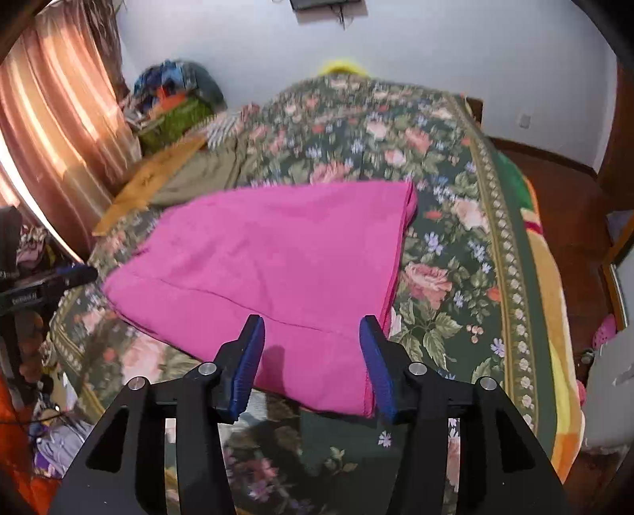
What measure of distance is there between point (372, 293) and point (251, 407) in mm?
113

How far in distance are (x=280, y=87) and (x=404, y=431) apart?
1.782 metres

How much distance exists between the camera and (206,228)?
24.2 centimetres

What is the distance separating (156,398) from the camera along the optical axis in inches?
2.36

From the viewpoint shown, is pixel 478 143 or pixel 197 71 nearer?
pixel 478 143

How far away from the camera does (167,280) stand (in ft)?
0.627

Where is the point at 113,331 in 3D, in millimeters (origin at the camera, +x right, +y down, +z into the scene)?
(-201, 73, 173)

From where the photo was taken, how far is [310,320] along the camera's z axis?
160 millimetres

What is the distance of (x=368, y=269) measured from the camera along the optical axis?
19.2 cm

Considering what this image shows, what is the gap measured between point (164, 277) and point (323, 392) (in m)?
0.171

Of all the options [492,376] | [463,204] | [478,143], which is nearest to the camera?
[492,376]

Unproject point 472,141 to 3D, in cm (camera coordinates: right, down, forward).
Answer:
(26.9, -20.0, 32.8)

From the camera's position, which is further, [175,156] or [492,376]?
[175,156]

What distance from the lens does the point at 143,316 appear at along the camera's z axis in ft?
0.521

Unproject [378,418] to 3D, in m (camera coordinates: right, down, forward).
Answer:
(0.037, 0.095, 0.121)

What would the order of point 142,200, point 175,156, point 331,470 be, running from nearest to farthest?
point 331,470 < point 142,200 < point 175,156

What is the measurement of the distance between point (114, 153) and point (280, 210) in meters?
1.814

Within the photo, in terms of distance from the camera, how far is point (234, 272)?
19.4 centimetres

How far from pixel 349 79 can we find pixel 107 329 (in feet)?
2.801

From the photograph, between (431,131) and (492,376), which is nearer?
(492,376)

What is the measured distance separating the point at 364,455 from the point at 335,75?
0.923 metres

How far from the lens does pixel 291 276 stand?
0.190 m

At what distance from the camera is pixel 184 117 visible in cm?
128.9
